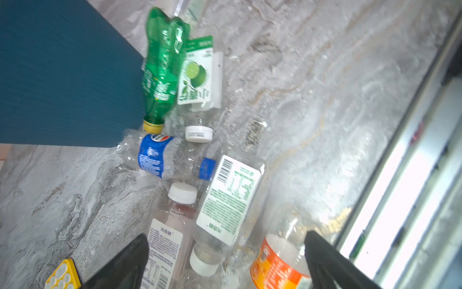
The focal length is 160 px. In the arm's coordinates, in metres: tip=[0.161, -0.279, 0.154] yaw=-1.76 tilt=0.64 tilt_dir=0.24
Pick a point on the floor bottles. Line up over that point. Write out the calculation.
Floor bottles: pixel (230, 193)
Spot straight below the gripper: (251, 203)
Gap right in the picture: about -0.027 m
Gap up in the picture: about 0.011 m
Picture right, in the arm's axes = (cos(yaw), sin(yaw)) = (cos(-1.76), sin(-1.76)) = (-0.188, -0.982)
Picture up, in the arm's axes = (-sin(yaw), cos(yaw)) = (0.982, -0.188)
Move = gap right * picture right + gap up * picture up = -0.027 * (-0.188, -0.982) + 0.011 * (0.982, -0.188) = (0.016, 0.024) m
Goal = tip + move = (0.161, -0.279) + (0.016, 0.024) = (0.177, -0.255) m
Length of the move = sqrt(0.016^2 + 0.024^2) = 0.029 m
Lined up already (within 0.02 m)? 0.029 >= 0.02, so no
